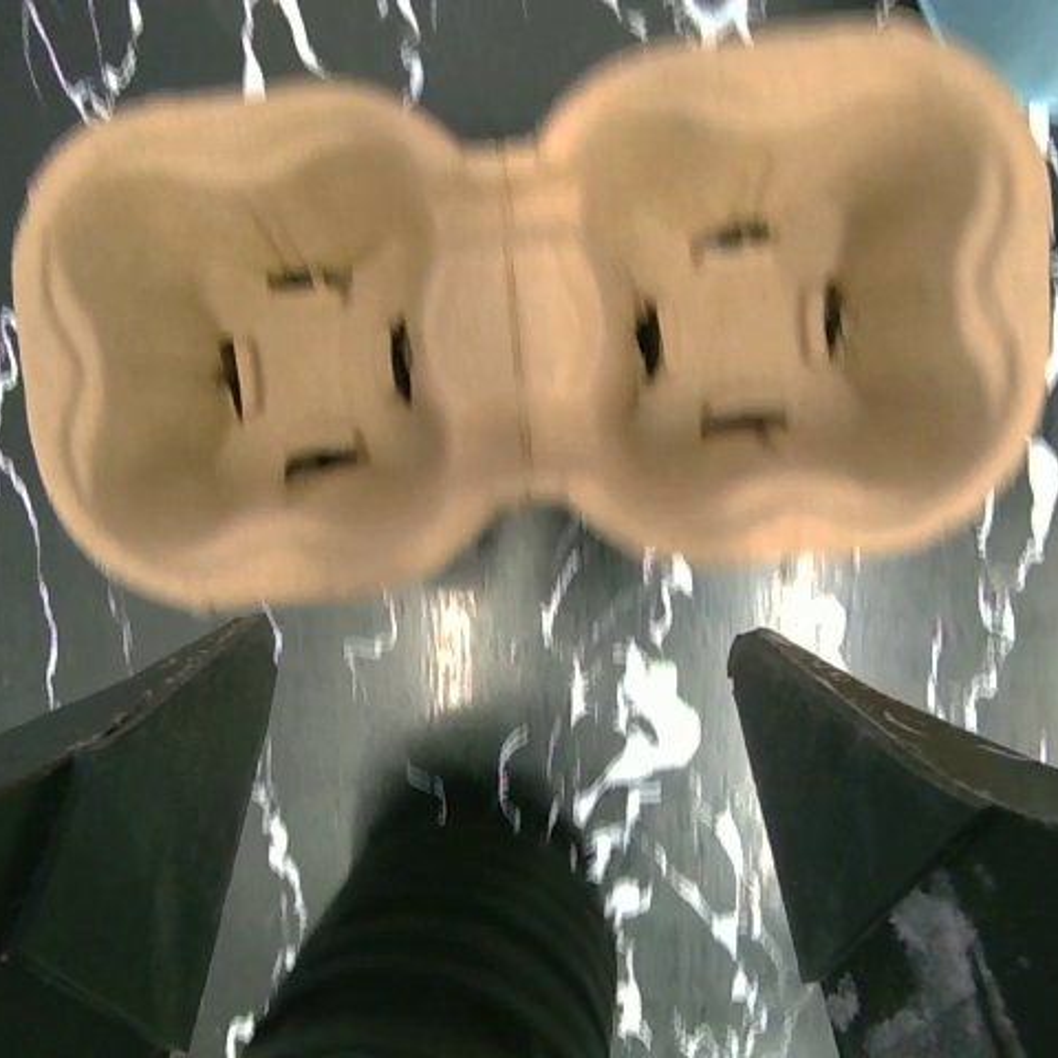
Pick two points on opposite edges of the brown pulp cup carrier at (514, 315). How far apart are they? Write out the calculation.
Physical size ≈ 21.3 cm
Endpoints: (23, 358), (1048, 270)
Size in pixels = sqrt((1048 - 23)^2 + (358 - 270)^2) = 1029 px
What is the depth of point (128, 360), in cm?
19.4
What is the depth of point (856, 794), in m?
0.100
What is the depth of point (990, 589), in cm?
25.1
